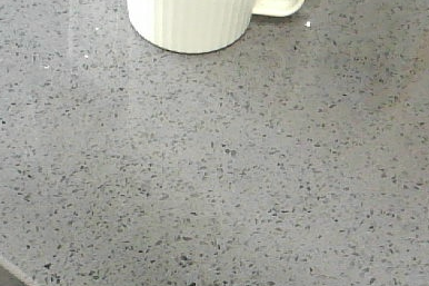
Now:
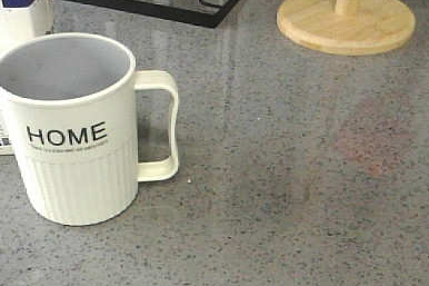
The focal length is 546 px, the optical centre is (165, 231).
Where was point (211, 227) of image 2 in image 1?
[326, 80]
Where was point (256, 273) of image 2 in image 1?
[368, 138]
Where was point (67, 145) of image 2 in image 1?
out of view
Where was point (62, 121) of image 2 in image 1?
out of view
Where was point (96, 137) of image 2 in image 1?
out of view
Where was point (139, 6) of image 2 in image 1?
out of view
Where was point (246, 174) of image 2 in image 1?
[375, 27]
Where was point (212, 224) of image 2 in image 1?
[328, 76]
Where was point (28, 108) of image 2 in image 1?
out of view
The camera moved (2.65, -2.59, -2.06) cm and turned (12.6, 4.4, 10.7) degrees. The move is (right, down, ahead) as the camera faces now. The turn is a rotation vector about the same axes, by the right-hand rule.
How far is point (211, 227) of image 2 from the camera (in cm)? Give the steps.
Same point in image 1: (326, 80)
Lens distortion: small
Without the rotation = (326, 80) rotated by (-12.6, -4.4, -10.7) degrees = (258, 183)
Shift in x = 258 - 211 = 47 px
Pixels from centre = 258 - 165 = 93 px
Depth = (focal length × move right - pixels from centre × move ahead) / shift = (546 × 2.65 - 93 × (-2.06)) / 47 = (1446.9 - (-191.58)) / 47 = 1638.48 / 47 = 34.9 cm
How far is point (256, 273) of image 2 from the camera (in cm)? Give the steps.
Same point in image 1: (368, 138)
Lens distortion: small
Without the rotation = (368, 138) rotated by (-12.6, -4.4, -10.7) degrees = (309, 228)
Shift in x = 309 - 256 = 53 px
Pixels from centre = 309 - 165 = 144 px
Depth = (focal length × move right - pixels from centre × move ahead) / shift = (546 × 2.65 - 144 × (-2.06)) / 53 = (1446.9 - (-296.64)) / 53 = 1743.54 / 53 = 32.9 cm
